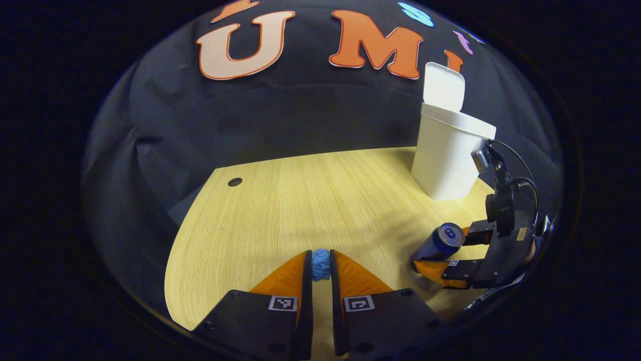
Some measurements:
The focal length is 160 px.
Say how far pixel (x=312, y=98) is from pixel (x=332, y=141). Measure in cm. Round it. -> 14 centimeters
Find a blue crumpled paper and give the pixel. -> (x=321, y=262)
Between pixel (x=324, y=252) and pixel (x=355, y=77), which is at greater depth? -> Pixel (x=355, y=77)
